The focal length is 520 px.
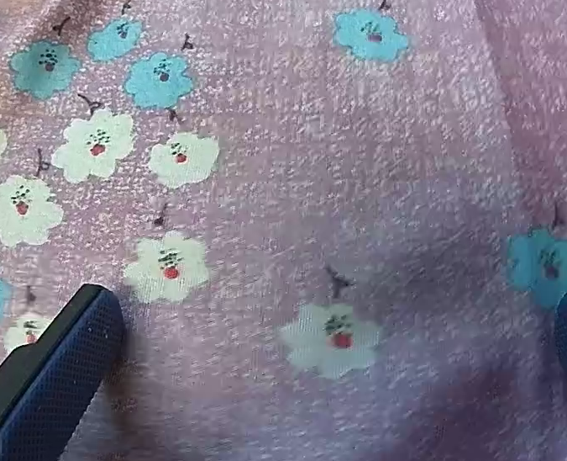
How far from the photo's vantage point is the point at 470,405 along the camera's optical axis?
0.337 ft

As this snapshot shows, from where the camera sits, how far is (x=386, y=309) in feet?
0.371

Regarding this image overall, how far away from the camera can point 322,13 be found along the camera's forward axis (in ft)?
0.486

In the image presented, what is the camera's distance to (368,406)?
105mm

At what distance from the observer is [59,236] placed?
127 mm

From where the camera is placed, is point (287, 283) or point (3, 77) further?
point (3, 77)

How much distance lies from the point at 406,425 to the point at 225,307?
0.156ft

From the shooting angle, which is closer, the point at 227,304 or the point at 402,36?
the point at 227,304

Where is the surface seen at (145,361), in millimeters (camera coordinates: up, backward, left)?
(-31, -114, 32)

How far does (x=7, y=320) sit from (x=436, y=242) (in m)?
0.109

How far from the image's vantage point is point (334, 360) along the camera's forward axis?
0.110 meters

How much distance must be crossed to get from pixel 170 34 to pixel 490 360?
127 mm

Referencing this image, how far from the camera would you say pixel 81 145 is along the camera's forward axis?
13.7cm

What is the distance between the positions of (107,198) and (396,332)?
7.9 cm

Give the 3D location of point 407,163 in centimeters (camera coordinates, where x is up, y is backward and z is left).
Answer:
(1.6, -12.6, -3.1)

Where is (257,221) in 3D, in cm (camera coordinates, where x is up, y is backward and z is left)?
(0.2, -12.4, 0.6)

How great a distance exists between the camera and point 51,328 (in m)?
0.094

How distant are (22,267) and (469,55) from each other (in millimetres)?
138

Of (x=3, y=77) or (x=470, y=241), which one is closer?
(x=470, y=241)

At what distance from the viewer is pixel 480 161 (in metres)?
0.124

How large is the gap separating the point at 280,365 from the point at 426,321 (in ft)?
0.109
